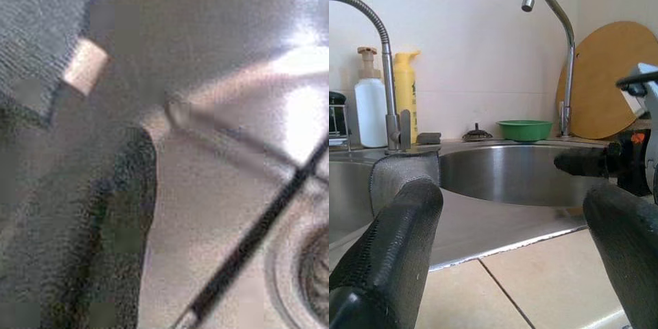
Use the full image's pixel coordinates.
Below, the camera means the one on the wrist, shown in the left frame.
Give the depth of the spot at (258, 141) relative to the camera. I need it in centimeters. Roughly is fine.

40 cm

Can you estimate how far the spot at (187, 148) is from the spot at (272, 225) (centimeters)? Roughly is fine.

7 cm

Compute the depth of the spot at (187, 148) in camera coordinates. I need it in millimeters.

398 mm

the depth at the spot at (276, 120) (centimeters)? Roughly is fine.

40 cm

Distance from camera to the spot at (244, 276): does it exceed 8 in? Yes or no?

yes

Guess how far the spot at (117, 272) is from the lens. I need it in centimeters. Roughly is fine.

8 cm

